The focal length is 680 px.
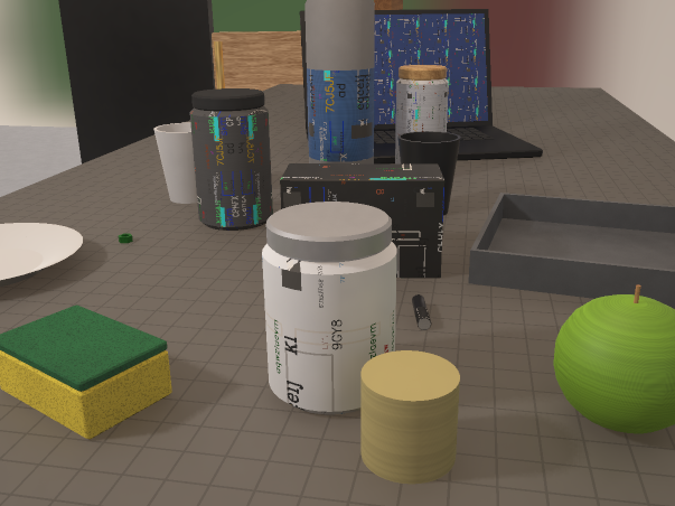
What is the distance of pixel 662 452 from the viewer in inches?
14.64

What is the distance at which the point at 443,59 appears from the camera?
1272 millimetres

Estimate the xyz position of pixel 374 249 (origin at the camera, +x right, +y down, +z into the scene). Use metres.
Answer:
(0.021, -0.002, 0.383)

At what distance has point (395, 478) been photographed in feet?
1.155

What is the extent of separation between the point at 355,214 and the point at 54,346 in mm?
200

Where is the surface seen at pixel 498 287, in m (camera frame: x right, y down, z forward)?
(0.140, 0.030, 0.590)

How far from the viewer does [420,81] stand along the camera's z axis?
89.5 centimetres

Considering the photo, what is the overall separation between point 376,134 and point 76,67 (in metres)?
1.773

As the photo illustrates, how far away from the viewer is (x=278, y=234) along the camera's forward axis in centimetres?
38.3

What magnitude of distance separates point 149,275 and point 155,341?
0.216m

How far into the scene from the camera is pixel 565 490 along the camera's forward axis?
0.344 metres

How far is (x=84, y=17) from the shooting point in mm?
2484

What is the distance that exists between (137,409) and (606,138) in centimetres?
105.4

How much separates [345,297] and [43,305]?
1.025ft

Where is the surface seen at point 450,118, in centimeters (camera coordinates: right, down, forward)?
(21.3, -25.4, 128.1)

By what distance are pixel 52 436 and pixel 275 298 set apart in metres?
0.151

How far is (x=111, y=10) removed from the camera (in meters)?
2.456

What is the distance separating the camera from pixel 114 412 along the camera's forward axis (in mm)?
400
